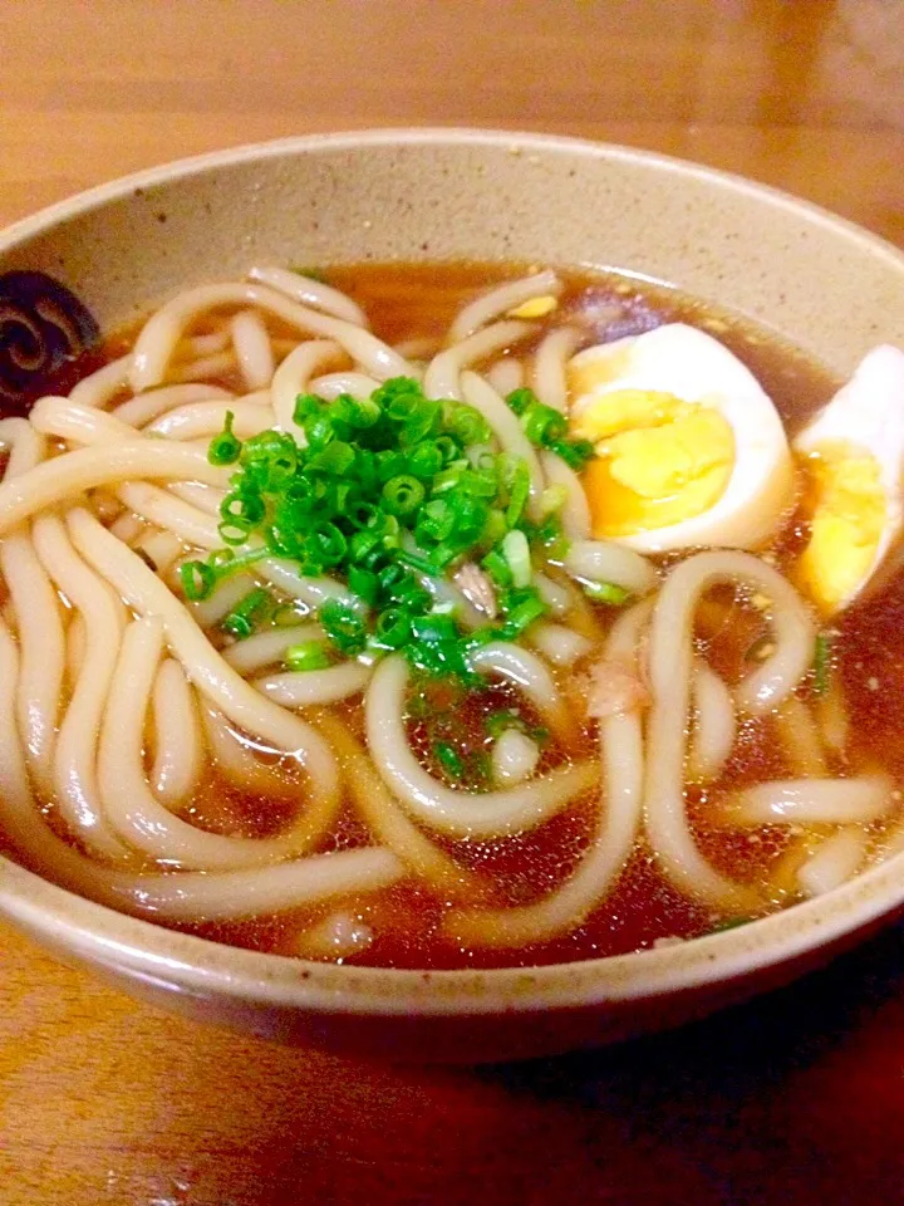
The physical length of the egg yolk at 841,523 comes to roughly 30 mm.
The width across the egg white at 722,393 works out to 45 mm.
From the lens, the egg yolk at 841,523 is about 261 mm away.
